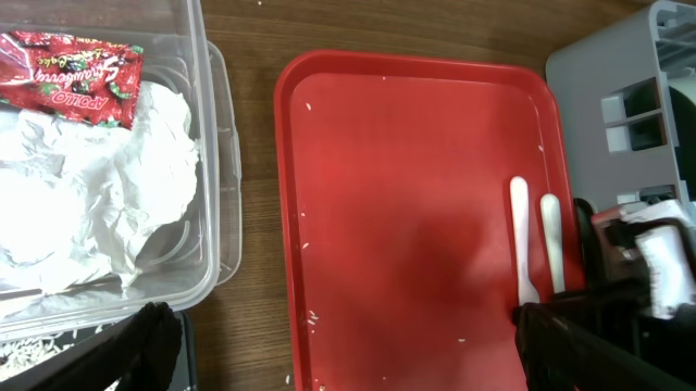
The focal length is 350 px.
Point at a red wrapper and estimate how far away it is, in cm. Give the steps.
Pixel: (71, 76)
Edges: (61, 116), (74, 36)
Apparent span = sqrt((74 - 61)^2 + (116 - 36)^2) = 81 px
True span: about 5.3 cm
Depth = focal length * true span / apparent span = 350 * 5.3 / 81 = 22.9 cm
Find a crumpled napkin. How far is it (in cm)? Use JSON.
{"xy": [99, 185], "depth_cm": 20.5}
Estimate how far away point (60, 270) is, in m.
0.199
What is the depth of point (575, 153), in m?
0.367
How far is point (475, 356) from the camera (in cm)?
31.8
